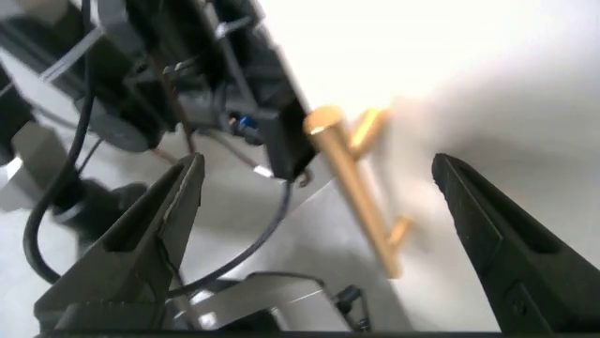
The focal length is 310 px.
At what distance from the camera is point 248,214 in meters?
0.86

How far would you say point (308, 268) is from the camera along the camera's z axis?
840 millimetres

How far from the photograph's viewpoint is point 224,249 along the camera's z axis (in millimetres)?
893

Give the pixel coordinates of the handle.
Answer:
(361,203)

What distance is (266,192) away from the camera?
0.84 m

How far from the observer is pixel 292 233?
925 millimetres

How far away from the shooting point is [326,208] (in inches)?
36.38

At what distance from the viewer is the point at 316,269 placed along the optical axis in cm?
82.8
